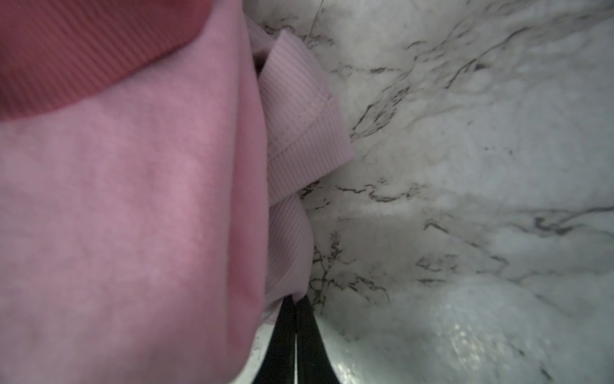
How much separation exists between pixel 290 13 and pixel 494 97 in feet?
0.310

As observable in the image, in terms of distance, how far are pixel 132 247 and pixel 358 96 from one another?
92mm

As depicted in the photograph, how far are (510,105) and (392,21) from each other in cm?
5.4

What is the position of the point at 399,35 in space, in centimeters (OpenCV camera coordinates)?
(4.2, -5.8, 8.9)

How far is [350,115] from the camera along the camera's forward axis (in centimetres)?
9.5

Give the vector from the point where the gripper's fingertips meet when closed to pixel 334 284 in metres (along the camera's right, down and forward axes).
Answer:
(0.017, -0.009, 0.001)

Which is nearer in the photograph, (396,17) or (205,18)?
(205,18)

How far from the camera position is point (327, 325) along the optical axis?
95 millimetres

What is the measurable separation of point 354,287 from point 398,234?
0.028m

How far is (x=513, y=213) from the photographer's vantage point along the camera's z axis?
74 mm

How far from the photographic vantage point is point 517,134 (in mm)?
75

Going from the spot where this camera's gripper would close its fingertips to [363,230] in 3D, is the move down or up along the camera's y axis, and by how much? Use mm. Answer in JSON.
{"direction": "up", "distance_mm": 32}

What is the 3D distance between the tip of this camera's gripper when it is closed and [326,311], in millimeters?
14

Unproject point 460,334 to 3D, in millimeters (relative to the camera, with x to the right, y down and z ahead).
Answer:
(59, 51, 78)

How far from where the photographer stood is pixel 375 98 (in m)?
0.091

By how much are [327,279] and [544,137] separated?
0.302 ft

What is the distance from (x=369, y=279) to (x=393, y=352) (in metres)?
0.027

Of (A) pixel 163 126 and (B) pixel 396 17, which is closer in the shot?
(A) pixel 163 126

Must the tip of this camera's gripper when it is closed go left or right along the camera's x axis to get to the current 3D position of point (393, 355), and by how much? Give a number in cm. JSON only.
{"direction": "right", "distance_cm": 3.9}

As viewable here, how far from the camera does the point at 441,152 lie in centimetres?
8.2

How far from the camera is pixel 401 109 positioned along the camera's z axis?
88mm

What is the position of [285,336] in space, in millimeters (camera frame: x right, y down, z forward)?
(-4, 46, 69)

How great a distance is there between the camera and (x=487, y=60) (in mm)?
78

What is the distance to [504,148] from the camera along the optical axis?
0.076 meters
